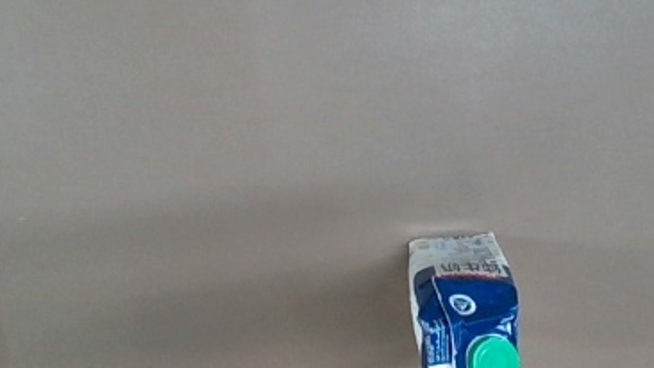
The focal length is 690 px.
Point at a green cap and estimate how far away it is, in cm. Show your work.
Pixel: (490, 359)
Edges: (467, 366), (519, 366)
Span in the image = 519 - 467 = 52 px
True span ≈ 3.2 cm
Depth = focal length * true span / span in the image = 690 * 3.2 / 52 = 42.5 cm
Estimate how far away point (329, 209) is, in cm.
61.2
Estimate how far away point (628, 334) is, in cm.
62.3
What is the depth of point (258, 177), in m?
0.609
